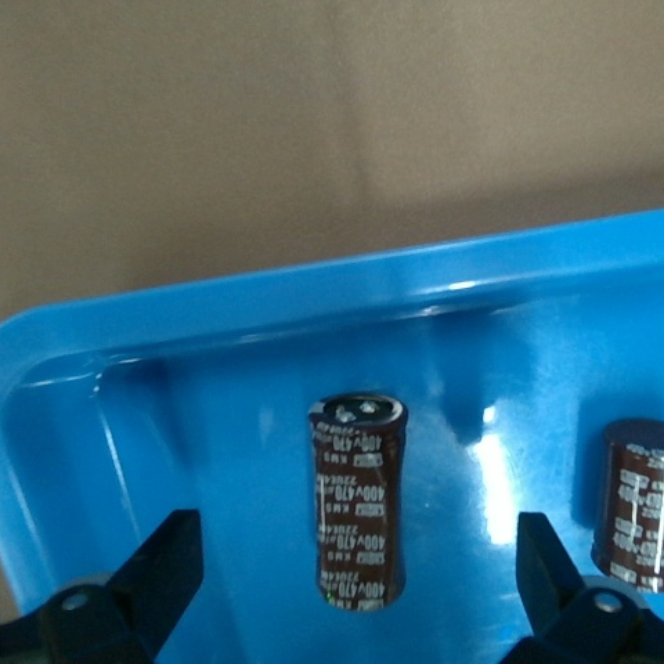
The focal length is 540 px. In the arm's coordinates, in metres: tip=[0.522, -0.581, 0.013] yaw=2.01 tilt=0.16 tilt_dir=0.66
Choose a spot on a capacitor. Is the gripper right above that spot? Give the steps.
Capacitor: at (357, 501)
Going straight down, the gripper lands at: (359, 540)
Offset right in the picture ≈ 0.000 m
Offset up in the picture ≈ 0.019 m
Picture right, in the arm's axes = (cos(yaw), sin(yaw)) = (cos(2.01), sin(2.01)) = (-0.425, 0.905)
Picture up, in the arm's axes = (-sin(yaw), cos(yaw)) = (-0.905, -0.425)
Move = offset right × picture right + offset up × picture up = 0.000 × (-0.425, 0.905) + 0.019 × (-0.905, -0.425) = (-0.017, -0.008) m
Target = tip + move = (0.522, -0.581) + (-0.017, -0.008) = (0.505, -0.589) m
Distance to move = √((-0.017)² + (-0.008)²) = 0.019 m
Lined up (within 0.02 m)? 0.019 < 0.02, so yes
